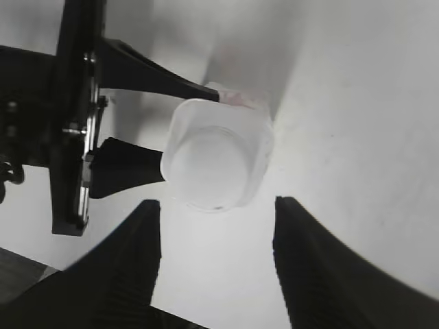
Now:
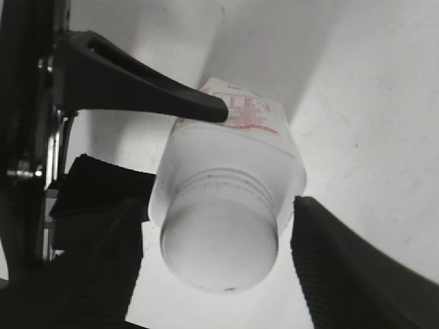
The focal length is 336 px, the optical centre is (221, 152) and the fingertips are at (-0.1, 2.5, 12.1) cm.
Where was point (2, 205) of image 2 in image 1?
[56, 157]
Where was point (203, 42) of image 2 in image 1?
[203, 54]
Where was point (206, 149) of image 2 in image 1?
[202, 114]
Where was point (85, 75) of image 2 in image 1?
[117, 63]
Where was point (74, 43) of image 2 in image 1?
[108, 42]
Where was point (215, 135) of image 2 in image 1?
[208, 105]
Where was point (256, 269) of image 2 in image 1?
[235, 190]
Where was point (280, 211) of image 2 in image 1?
[255, 160]
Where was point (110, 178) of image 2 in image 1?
[131, 152]
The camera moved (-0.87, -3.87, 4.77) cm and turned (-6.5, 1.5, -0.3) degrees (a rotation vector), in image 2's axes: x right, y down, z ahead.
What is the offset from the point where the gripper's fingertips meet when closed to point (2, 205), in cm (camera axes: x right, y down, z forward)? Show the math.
Same point in image 1: (56, 157)
Lens distortion: small
Corrected for the turn = (56, 157) rotated by (6.5, -1.5, 0.3) degrees = (44, 118)
Parallax in y = 118 - 205 = -87 px
Pixels from centre = 118 - 152 = -34 px
Depth = (focal length * move down - pixels from centre * move ahead) / parallax = (336 * (-3.87) - (-34) * 4.77) / (-87) = (-1300.32 - (-162.18)) / (-87) = -1138.14 / (-87) = 13.1 cm
Right of the camera = (x - centre x) * depth / focal length = (2 - 221) * 13.1 / 336 = -8.5 cm
Down from the camera = (y - centre y) * depth / focal length = (205 - 152) * 13.1 / 336 = 2.1 cm
From the fingertips = (right, down, depth) - fingertips = (-8.5, 2.1, 13.1) - (-0.1, 2.5, 12.1) = (-8.4, -0.4, 1.0) cm
Between the fingers? no
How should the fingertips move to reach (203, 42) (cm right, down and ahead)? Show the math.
Same point in image 1: (203, 54)
Lens distortion: small
Corrected for the turn = (203, 54) rotated by (6.5, -1.5, 0.3) degrees = (194, 11)
Parallax in y = 11 - 42 = -31 px
Pixels from centre = 11 - 152 = -141 px
Depth = (focal length * move down - pixels from centre * move ahead) / parallax = (336 * (-3.87) - (-141) * 4.77) / (-31) = (-1300.32 - (-672.57)) / (-31) = -627.75 / (-31) = 20.2 cm
Right of the camera = (x - centre x) * depth / focal length = (203 - 221) * 20.2 / 336 = -1.1 cm
Down from the camera = (y - centre y) * depth / focal length = (42 - 152) * 20.2 / 336 = -6.6 cm
From the fingertips = (right, down, depth) - fingertips = (-1.1, -6.6, 20.2) - (-0.1, 2.5, 12.1) = (-1.0, -9.1, 8.1) cm
Between the fingers? no
